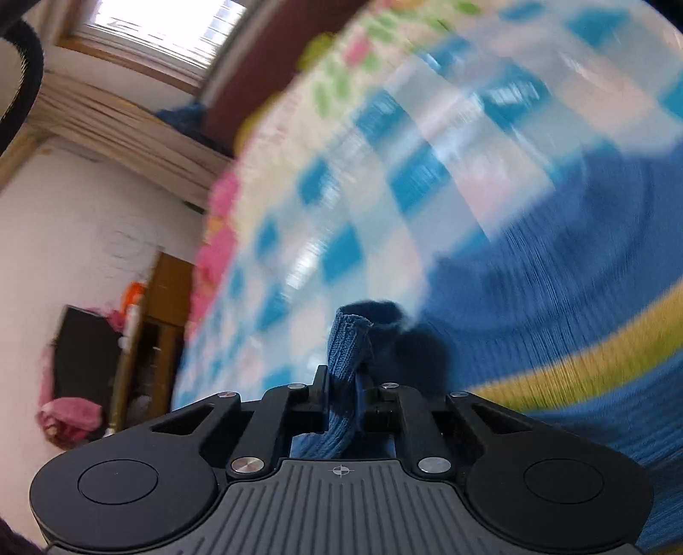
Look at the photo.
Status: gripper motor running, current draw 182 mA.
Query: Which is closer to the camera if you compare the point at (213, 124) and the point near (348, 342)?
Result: The point near (348, 342)
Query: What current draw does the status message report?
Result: 182 mA
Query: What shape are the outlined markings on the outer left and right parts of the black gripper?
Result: They are round, like circles or ovals.
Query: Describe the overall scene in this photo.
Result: A black gripper at the bottom of the view is closed around a bunched-up fold of blue fabric. The fabric has a yellowish-green stripe and lies on a blue-and-white checked surface with a floral border. The view is tilted, with a bright window, a curtain and some wooden furniture blurred in the background.
